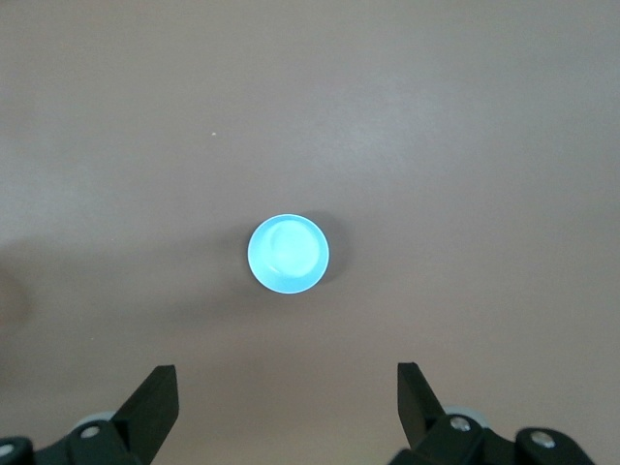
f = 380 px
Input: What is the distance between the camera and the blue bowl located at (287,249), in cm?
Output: About 59.6cm.
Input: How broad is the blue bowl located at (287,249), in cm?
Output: About 12.4cm.
